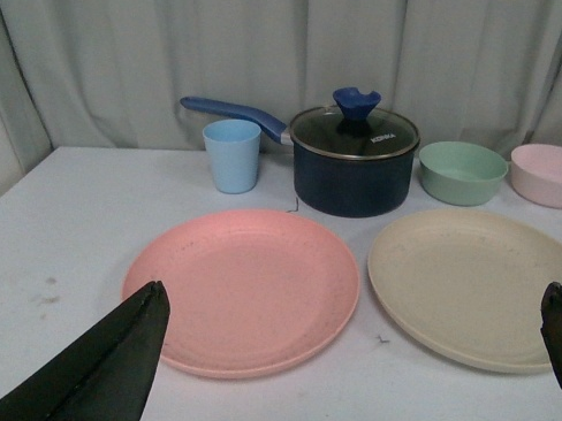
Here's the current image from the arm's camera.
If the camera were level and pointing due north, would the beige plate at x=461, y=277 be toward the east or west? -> East.
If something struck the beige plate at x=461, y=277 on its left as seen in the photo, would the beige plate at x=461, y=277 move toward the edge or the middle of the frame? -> The edge.
